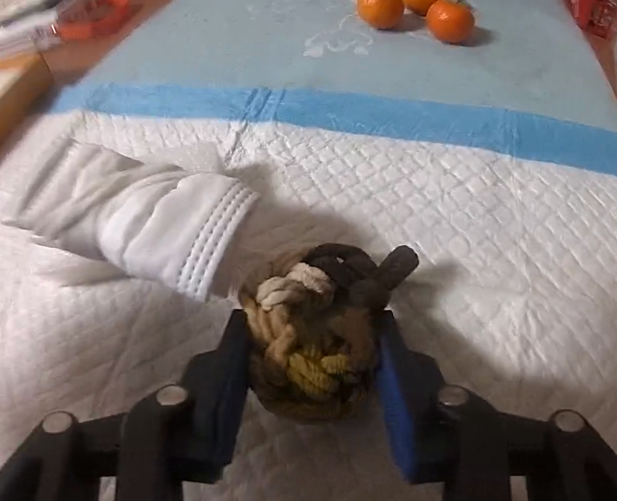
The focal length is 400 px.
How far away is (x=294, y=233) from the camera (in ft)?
0.53

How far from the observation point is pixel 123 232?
107 mm

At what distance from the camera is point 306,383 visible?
0.11 meters

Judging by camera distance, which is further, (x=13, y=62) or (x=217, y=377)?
(x=13, y=62)

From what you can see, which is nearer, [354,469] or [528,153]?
[354,469]

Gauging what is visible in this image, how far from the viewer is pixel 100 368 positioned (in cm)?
13.5

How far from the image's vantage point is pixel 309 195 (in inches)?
6.72

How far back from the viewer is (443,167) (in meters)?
0.17

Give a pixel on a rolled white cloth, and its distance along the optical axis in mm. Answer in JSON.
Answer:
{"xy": [149, 214], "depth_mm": 109}

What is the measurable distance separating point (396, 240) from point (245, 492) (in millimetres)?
107

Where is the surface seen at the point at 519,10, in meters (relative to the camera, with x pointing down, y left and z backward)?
(-0.206, -0.186, -0.265)

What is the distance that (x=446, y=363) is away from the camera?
0.410 feet

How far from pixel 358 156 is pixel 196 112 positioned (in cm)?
10.1

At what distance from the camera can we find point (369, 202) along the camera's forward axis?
16.6cm

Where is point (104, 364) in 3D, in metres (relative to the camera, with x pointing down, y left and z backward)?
(0.045, 0.079, -0.136)

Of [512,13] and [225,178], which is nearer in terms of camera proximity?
[225,178]

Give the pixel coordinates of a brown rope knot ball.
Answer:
(314, 343)

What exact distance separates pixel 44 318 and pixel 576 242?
0.770ft

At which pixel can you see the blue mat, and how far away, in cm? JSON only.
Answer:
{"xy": [252, 40], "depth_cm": 25.8}

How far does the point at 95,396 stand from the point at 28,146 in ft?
0.64
